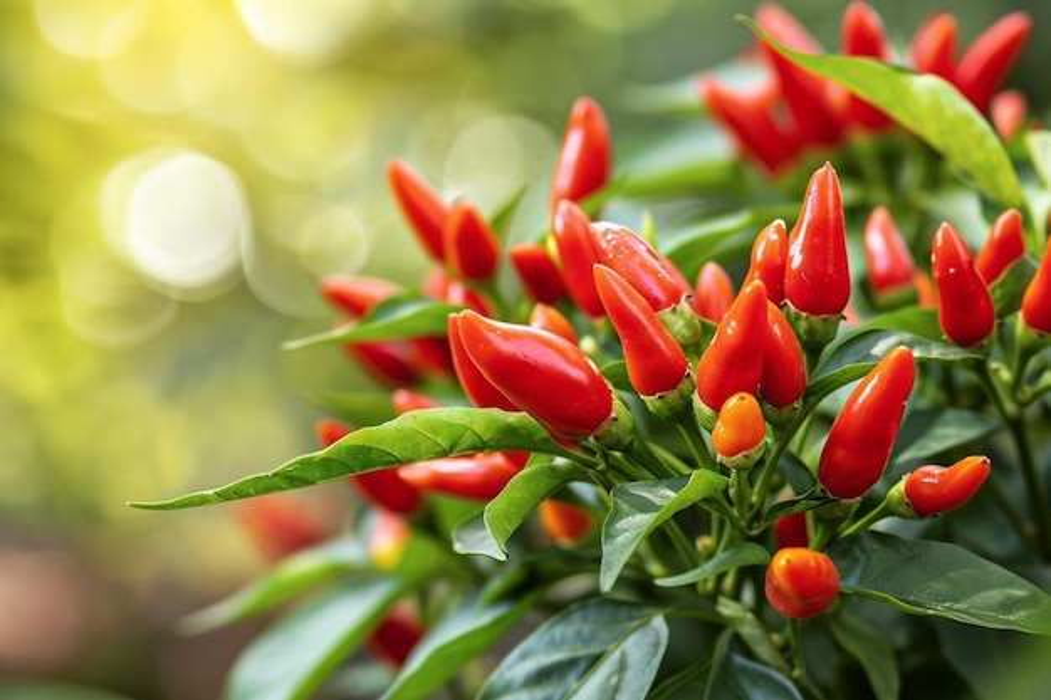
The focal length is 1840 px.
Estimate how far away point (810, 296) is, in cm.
30.3
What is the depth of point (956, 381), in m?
0.370
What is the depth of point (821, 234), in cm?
29.9
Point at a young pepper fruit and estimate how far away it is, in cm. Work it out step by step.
Pixel: (867, 427)
Endpoints: (835, 496), (905, 348)
Size in the image = sqrt((905 - 835)**2 + (496 - 348)**2) = 164 px
Actual size ~ 2.6 cm
Depth = focal length * actual size / size in the image = 1840 * 2.6 / 164 = 29.2 cm
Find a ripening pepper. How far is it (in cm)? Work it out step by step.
Pixel: (544, 378)
Endpoints: (459, 314), (628, 435)
Size in the image = sqrt((628 - 459)**2 + (435 - 314)**2) = 208 px
Actual size ~ 3.3 cm
Depth = focal length * actual size / size in the image = 1840 * 3.3 / 208 = 29.2 cm
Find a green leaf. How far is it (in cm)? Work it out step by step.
Pixel: (388, 450)
Endpoints: (130, 504), (533, 420)
Size in the image = sqrt((533 - 130)**2 + (504 - 420)**2) = 412 px
Actual size ~ 6.6 cm
Depth = focal length * actual size / size in the image = 1840 * 6.6 / 412 = 29.5 cm
